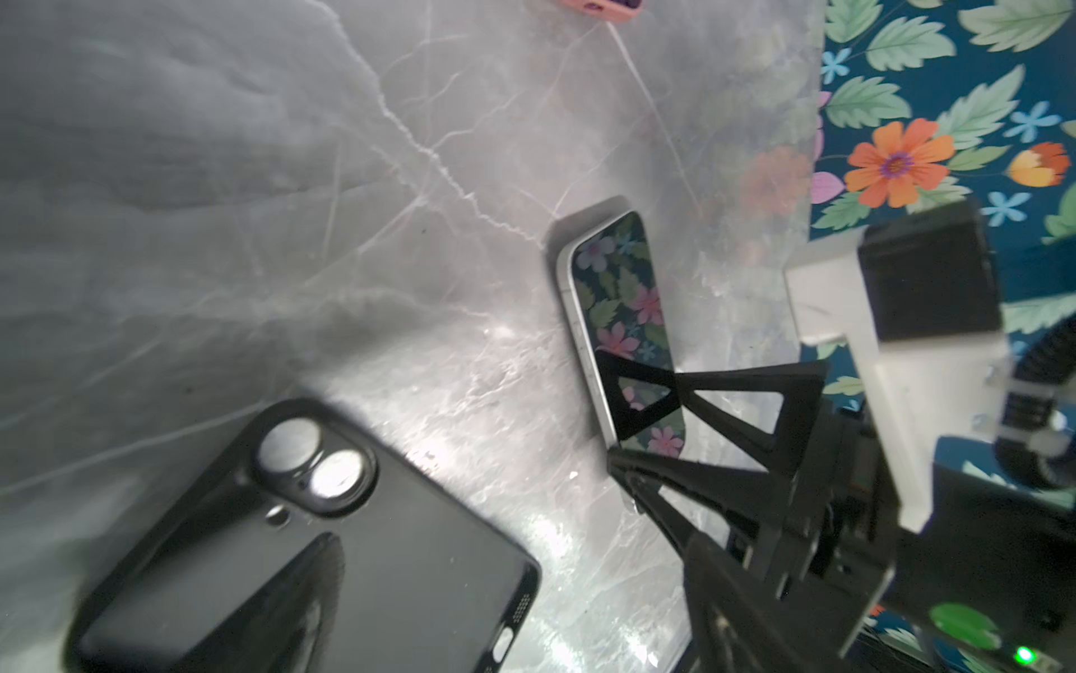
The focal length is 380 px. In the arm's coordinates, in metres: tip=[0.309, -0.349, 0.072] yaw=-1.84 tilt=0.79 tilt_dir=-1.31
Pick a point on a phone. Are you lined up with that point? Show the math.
Phone: at (611, 298)
Going straight down, the gripper lands at: (405, 477)
Error right in the image ≈ 0.104 m
Error up in the image ≈ 0.062 m
Image right, in the arm's axes = (cos(yaw), sin(yaw)) = (cos(-1.84), sin(-1.84)) = (-0.266, -0.964)
Image up, in the arm's axes = (-sin(yaw), cos(yaw)) = (0.964, -0.266)
Move = error right × image right + error up × image up = 0.104 × (-0.266, -0.964) + 0.062 × (0.964, -0.266) = (0.032, -0.117) m
Goal = tip + move = (0.309, -0.349) + (0.032, -0.117) = (0.341, -0.466) m
Length of the move = √(0.032² + (-0.117)²) = 0.121 m
Lined up (within 0.02 m)? 0.121 ≥ 0.02, so no
